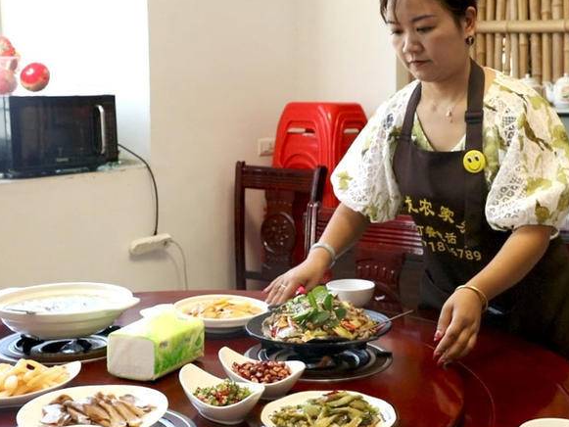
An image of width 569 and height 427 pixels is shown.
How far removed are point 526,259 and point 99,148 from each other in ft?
6.51

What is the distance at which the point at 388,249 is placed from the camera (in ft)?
7.57

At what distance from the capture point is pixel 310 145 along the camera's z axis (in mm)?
3700

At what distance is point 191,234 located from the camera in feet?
11.8

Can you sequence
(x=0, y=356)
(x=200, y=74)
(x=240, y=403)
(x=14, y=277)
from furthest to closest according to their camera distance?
(x=200, y=74) → (x=14, y=277) → (x=0, y=356) → (x=240, y=403)

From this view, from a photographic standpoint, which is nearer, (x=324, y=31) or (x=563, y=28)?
(x=563, y=28)

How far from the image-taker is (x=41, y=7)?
3444 mm

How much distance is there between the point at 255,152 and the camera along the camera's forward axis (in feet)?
12.8

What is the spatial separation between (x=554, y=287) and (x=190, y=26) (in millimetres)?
2131

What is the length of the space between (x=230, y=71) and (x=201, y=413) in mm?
2628

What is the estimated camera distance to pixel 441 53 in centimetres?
173

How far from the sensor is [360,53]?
152 inches

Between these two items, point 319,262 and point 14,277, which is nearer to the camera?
point 319,262

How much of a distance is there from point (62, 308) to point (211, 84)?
2.10m

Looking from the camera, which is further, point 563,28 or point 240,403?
point 563,28

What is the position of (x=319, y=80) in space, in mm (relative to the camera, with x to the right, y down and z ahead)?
(174, -651, 4032)

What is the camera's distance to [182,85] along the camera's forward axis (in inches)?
137

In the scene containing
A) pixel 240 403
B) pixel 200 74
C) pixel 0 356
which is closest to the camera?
pixel 240 403

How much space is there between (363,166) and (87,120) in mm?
1499

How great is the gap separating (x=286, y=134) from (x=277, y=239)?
51cm

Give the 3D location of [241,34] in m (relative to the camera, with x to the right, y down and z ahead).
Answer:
(-0.20, -0.82, 3.77)

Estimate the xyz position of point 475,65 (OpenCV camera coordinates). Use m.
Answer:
(0.43, -0.33, 1.84)

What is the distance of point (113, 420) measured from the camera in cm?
119
